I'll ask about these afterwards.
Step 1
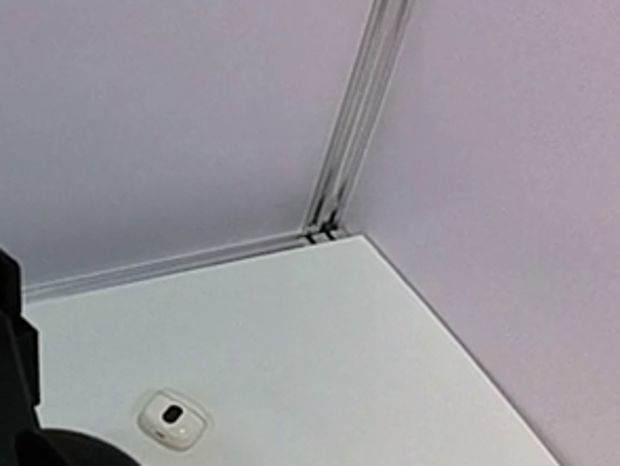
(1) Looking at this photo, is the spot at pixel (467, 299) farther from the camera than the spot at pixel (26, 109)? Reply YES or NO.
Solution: YES
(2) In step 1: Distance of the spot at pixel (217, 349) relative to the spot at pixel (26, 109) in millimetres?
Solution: 287 millimeters
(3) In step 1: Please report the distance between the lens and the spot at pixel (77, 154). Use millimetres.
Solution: 661 millimeters
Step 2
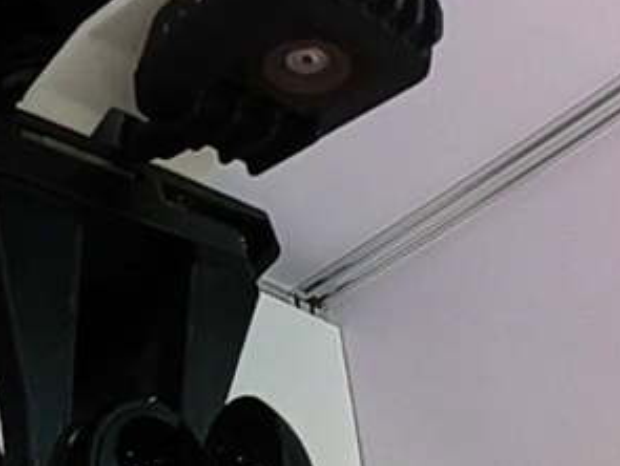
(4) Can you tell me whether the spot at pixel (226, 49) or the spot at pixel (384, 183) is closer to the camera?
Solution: the spot at pixel (226, 49)
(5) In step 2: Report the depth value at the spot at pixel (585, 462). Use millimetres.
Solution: 647 millimeters
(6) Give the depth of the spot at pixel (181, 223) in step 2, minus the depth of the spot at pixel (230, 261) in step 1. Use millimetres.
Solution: -677 millimeters
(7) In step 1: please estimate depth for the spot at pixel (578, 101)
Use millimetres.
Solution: 611 millimeters
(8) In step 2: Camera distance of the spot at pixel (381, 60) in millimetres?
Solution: 122 millimeters
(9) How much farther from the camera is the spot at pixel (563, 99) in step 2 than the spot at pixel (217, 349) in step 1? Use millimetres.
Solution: 104 millimeters
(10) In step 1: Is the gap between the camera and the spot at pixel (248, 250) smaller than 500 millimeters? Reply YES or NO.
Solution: NO
